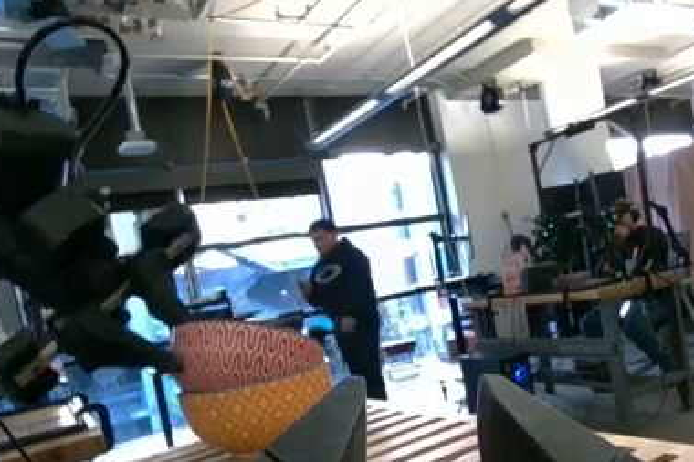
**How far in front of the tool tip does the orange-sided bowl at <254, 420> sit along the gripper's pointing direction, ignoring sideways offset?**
around 0.277 m

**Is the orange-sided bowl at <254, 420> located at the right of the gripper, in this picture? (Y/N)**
N

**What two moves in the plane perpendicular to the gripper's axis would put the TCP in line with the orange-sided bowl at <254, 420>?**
left by 0.102 m / down by 0.170 m

